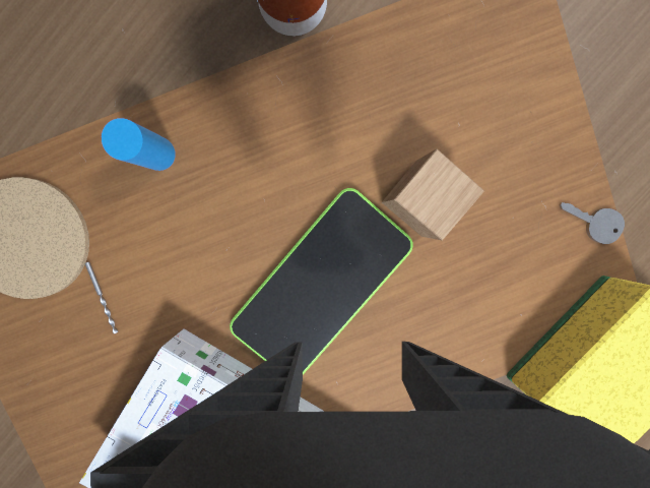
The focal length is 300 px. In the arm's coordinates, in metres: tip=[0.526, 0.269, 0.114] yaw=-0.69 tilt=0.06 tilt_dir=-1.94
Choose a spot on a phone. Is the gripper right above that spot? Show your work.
Phone: at (323, 280)
Going straight down, the gripper lands at: (336, 289)
Gap right in the image ≈ -0.011 m
Gap up in the image ≈ 0.008 m
Image right, in the arm's axes = (cos(yaw), sin(yaw)) = (cos(-0.69), sin(-0.69)) = (0.771, -0.637)
Image up, in the arm's axes = (-sin(yaw), cos(yaw)) = (0.637, 0.771)
Move = gap right * image right + gap up * image up = -0.011 * (0.771, -0.637) + 0.008 * (0.637, 0.771) = (-0.003, 0.013) m
Goal = tip + move = (0.526, 0.269) + (-0.003, 0.013) = (0.523, 0.282) m
Length of the move = sqrt((-0.003)^2 + 0.013^2) = 0.013 m
Lined up (within 0.02 m)? 0.013 < 0.02, so yes
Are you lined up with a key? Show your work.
Key: at (599, 223)
Going straight down, the gripper lands at: (336, 289)
Gap right in the image ≈ 0.208 m
Gap up in the image ≈ 0.051 m
Image right, in the arm's axes = (cos(yaw), sin(yaw)) = (cos(-0.69), sin(-0.69)) = (0.771, -0.637)
Image up, in the arm's axes = (-sin(yaw), cos(yaw)) = (0.637, 0.771)
Move = gap right * image right + gap up * image up = 0.208 * (0.771, -0.637) + 0.051 * (0.637, 0.771) = (0.193, -0.093) m
Goal = tip + move = (0.526, 0.269) + (0.193, -0.093) = (0.719, 0.176) m
Length of the move = sqrt(0.193^2 + (-0.093)^2) = 0.214 m
Lined up (within 0.02 m)? 0.214 >= 0.02, so no
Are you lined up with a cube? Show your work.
Cube: at (433, 195)
Going straight down, the gripper lands at: (336, 289)
Gap right in the image ≈ 0.061 m
Gap up in the image ≈ 0.069 m
Image right, in the arm's axes = (cos(yaw), sin(yaw)) = (cos(-0.69), sin(-0.69)) = (0.771, -0.637)
Image up, in the arm's axes = (-sin(yaw), cos(yaw)) = (0.637, 0.771)
Move = gap right * image right + gap up * image up = 0.061 * (0.771, -0.637) + 0.069 * (0.637, 0.771) = (0.091, 0.014) m
Goal = tip + move = (0.526, 0.269) + (0.091, 0.014) = (0.617, 0.283) m
Length of the move = sqrt(0.091^2 + 0.014^2) = 0.092 m
Lined up (within 0.02 m)? 0.092 >= 0.02, so no
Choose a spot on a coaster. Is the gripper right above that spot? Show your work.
Coaster: at (39, 239)
Going straight down, the gripper lands at: (336, 289)
Gap right in the image ≈ -0.228 m
Gap up in the image ≈ 0.040 m
Image right, in the arm's axes = (cos(yaw), sin(yaw)) = (cos(-0.69), sin(-0.69)) = (0.771, -0.637)
Image up, in the arm's axes = (-sin(yaw), cos(yaw)) = (0.637, 0.771)
Move = gap right * image right + gap up * image up = -0.228 * (0.771, -0.637) + 0.040 * (0.637, 0.771) = (-0.150, 0.176) m
Goal = tip + move = (0.526, 0.269) + (-0.150, 0.176) = (0.376, 0.445) m
Length of the move = sqrt((-0.150)^2 + 0.176^2) = 0.231 m
Lined up (within 0.02 m)? 0.231 >= 0.02, so no
